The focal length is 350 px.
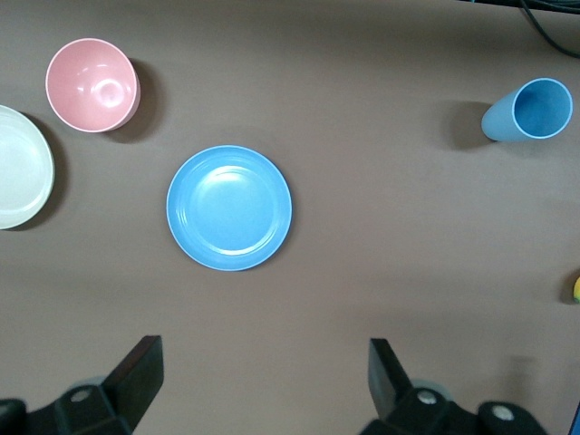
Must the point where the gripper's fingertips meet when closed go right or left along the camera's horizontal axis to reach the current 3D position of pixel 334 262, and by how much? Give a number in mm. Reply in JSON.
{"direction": "right", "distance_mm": 81}

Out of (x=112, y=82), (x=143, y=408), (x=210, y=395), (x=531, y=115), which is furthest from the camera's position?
(x=210, y=395)

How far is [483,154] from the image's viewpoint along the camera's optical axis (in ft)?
1.842

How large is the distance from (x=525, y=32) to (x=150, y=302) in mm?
746

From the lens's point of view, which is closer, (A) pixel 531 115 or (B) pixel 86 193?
(A) pixel 531 115

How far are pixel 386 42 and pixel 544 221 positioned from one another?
0.387 meters

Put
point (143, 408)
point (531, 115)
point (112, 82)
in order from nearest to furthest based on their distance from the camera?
1. point (143, 408)
2. point (531, 115)
3. point (112, 82)

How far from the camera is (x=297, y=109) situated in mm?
562

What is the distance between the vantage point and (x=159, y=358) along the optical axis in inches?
5.82

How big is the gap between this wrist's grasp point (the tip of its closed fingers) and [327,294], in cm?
43.2

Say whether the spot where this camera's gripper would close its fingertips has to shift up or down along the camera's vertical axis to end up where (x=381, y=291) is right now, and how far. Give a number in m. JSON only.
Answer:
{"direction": "down", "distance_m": 0.061}

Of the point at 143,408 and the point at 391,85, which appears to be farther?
the point at 391,85

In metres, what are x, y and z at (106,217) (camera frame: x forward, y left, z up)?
(0.582, 0.310, 0.002)

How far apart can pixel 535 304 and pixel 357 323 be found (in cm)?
29.7

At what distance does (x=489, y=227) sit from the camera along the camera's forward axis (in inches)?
22.45

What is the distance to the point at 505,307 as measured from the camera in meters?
0.580

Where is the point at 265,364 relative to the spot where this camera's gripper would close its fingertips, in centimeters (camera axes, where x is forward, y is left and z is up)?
(43.3, 3.6, -18.9)

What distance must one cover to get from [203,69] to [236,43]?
6.7cm

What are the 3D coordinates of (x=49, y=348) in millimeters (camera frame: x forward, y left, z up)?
(602, 421, -225)

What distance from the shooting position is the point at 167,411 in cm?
60.8

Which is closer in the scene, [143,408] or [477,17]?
[143,408]

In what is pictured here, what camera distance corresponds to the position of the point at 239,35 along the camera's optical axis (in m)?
0.555

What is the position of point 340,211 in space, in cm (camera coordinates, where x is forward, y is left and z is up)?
(57.4, -7.8, 1.2)

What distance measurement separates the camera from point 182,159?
573mm

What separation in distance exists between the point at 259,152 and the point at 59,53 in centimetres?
32.4

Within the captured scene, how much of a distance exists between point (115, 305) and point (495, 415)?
0.620m

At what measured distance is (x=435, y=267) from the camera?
57.7 cm
